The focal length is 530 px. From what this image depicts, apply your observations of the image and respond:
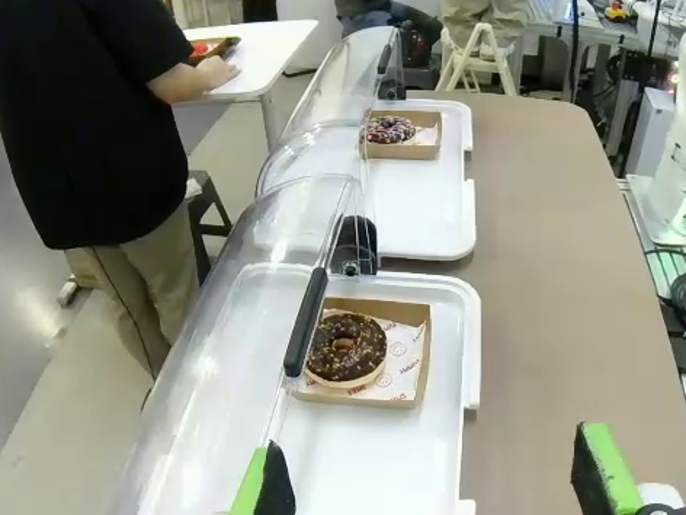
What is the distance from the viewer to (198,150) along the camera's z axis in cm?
280.5

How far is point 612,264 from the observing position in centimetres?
72.0

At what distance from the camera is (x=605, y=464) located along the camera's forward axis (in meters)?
0.109

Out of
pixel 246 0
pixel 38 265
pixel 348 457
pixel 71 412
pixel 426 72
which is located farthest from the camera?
pixel 246 0

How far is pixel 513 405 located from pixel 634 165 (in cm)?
243.4

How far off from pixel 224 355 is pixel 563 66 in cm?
331.9

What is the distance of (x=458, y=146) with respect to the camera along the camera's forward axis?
95.6 cm

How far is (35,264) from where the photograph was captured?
2.185 m

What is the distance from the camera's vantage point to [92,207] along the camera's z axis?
3.094 ft

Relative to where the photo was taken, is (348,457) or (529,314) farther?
(529,314)

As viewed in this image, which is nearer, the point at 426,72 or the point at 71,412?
the point at 71,412

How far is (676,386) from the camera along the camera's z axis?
1.761ft

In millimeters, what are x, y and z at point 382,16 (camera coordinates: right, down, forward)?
(238, -1544, 3146)

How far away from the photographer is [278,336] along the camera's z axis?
595mm

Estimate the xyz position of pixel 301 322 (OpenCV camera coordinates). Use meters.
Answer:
(-0.030, 0.046, 0.375)

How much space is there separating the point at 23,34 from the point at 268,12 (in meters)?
4.752

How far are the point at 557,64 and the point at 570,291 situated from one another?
3.043 m

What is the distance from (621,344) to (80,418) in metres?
1.631

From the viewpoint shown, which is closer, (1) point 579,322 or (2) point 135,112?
(1) point 579,322

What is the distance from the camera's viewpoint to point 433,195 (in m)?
0.834

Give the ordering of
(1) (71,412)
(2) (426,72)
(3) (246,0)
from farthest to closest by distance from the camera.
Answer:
(3) (246,0) → (2) (426,72) → (1) (71,412)

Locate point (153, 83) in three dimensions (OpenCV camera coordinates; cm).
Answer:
(-33.8, -31.1, 86.9)

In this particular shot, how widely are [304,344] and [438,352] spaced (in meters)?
0.262
